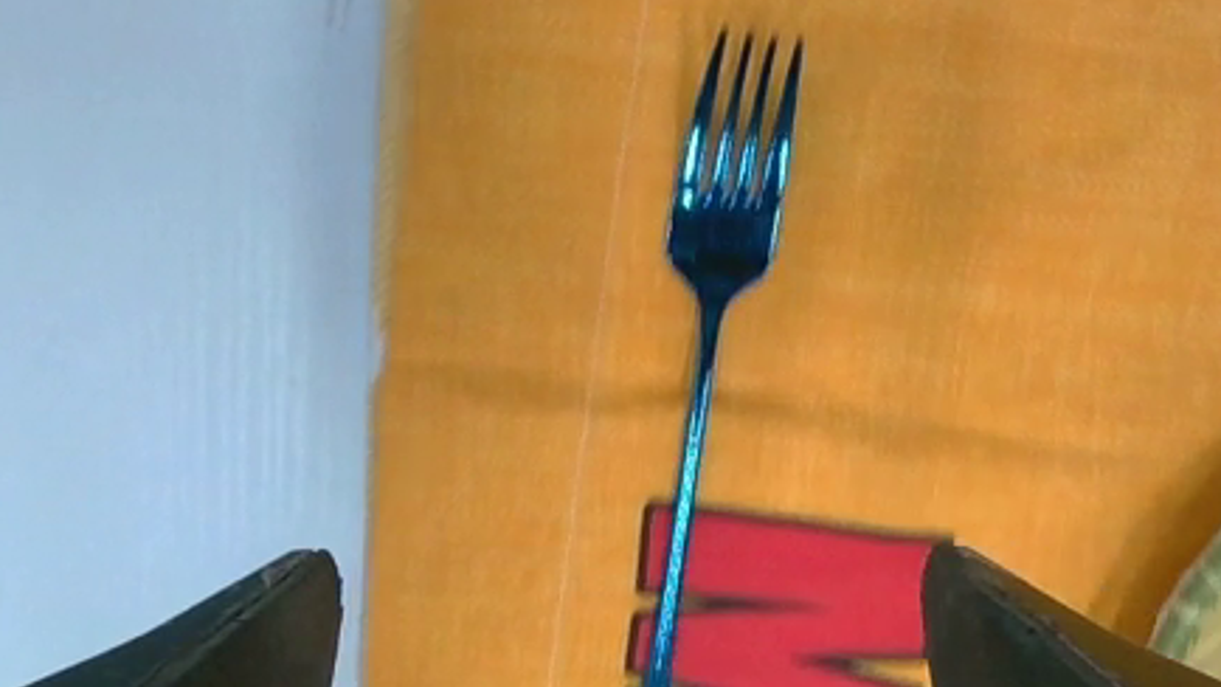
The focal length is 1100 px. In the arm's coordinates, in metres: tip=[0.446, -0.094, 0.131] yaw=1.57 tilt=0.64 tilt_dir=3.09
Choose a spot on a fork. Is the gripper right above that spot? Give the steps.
Fork: at (727, 195)
Where the gripper would land: (614, 412)
Offset right in the picture: about 0.025 m
Offset up in the picture: about 0.049 m
Picture right, in the arm's axes = (cos(yaw), sin(yaw)) = (cos(1.57), sin(1.57)) = (0.001, 1.000)
Picture up, in the arm's axes = (-sin(yaw), cos(yaw)) = (-1.000, 0.001)
Move = offset right * picture right + offset up * picture up = 0.025 * (0.001, 1.000) + 0.049 * (-1.000, 0.001) = (-0.049, 0.025) m
New position = tip + move = (0.446, -0.094) + (-0.049, 0.025) = (0.397, -0.069) m
Length of the move = sqrt((-0.049)^2 + 0.025^2) = 0.055 m
Lined up (within 0.02 m)? 0.055 >= 0.02, so no
